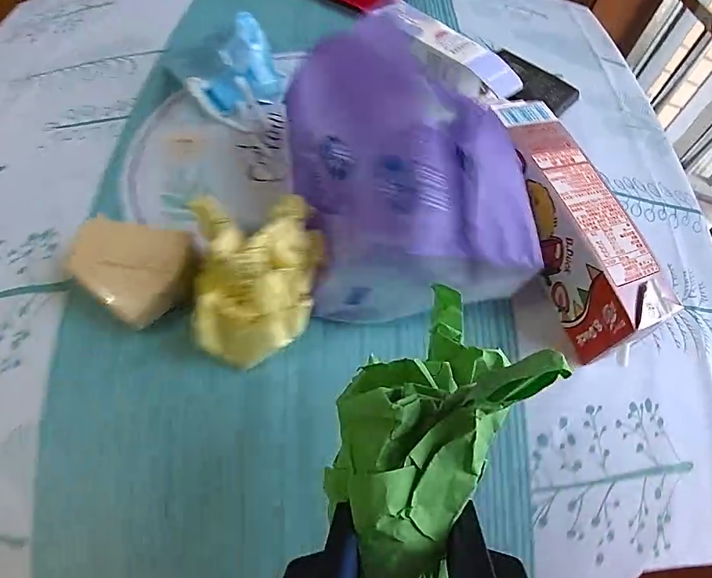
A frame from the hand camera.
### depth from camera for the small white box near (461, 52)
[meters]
0.280m

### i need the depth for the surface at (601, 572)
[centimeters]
17.2cm

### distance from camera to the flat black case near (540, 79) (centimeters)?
32.5cm

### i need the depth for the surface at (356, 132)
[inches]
8.1in

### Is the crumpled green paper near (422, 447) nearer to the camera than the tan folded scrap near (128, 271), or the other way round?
the crumpled green paper

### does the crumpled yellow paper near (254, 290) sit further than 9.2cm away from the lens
yes

